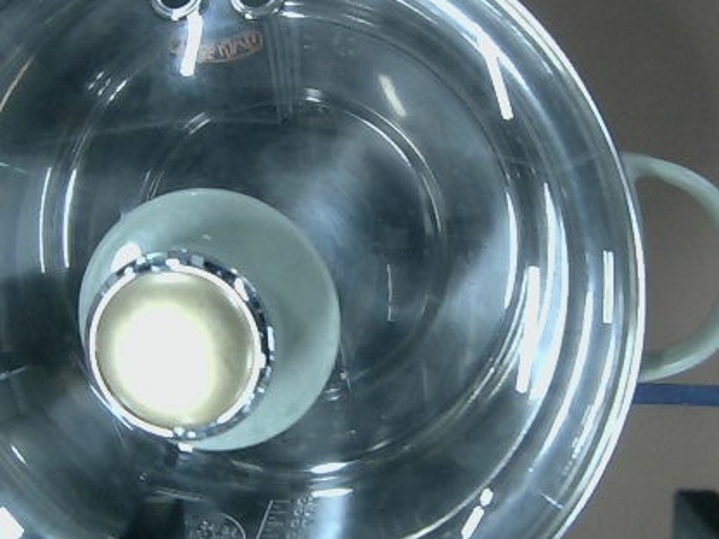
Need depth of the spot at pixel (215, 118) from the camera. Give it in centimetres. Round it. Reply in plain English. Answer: Roughly 33 centimeters.
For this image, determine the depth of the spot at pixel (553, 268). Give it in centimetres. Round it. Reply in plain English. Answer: 27 centimeters.
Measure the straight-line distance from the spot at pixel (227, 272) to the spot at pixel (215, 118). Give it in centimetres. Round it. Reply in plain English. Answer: 16 centimeters
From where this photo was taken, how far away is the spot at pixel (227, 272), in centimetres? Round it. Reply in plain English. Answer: Close to 18 centimeters.
